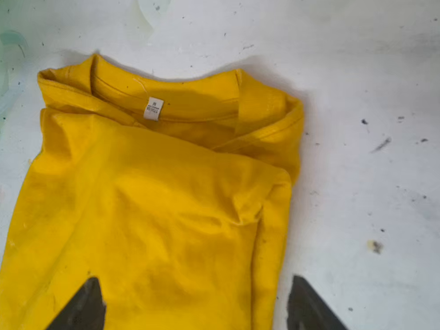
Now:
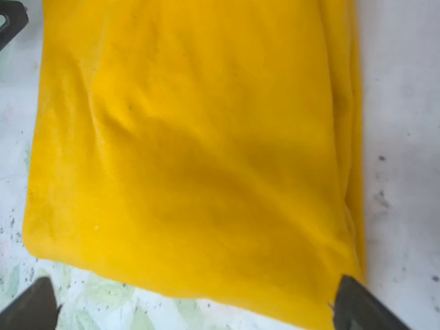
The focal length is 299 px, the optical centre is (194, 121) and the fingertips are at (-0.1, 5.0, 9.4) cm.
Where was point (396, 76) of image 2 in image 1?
[323, 265]
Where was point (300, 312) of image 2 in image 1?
out of view
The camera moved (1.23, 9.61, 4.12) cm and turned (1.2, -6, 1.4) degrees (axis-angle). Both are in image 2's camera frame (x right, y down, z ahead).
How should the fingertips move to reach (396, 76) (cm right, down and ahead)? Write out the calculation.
Same point in image 1: (323, 265)
Lens distortion: small
Without the rotation = (323, 265) rotated by (-1.2, 6, -1.4) degrees = (368, 277)
Shift in y = 277 − 76 = 201 px
Pixels from centre = 277 − 121 = 156 px
Depth = (focal length × move down − pixels from centre × move ahead) ÷ shift = (299 × 9.61 − 156 × 4.12) ÷ 201 = (2873.39 − 642.72) ÷ 201 = 2230.67 ÷ 201 = 11.1 cm
Right of the camera = (x − centre x) × depth ÷ focal length = (396 − 194) × 11.1 ÷ 299 = 7.5 cm
Down from the camera = (y − centre y) × depth ÷ focal length = (76 − 121) × 11.1 ÷ 299 = -1.7 cm
From the fingertips = (right, down, depth) − fingertips = (7.5, -1.7, 11.1) − (-0.1, 5.0, 9.4) = (7.6, -6.7, 1.7) cm
Would closing now pinch that exact spot? no
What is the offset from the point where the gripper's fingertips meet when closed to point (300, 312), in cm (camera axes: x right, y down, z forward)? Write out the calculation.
Same point in image 1: out of view, so can't triangulate
Depth ≈ 11.8 cm
Right of the camera ≈ 4.2 cm
Down from the camera ≈ 7.0 cm
From the fingertips = (right, down, depth) − fingertips = (4.2, 7.0, 11.8) − (-0.1, 5.0, 9.4) = (4.3, 2.0, 2.4) cm
Would closing now pinch that exact spot? no
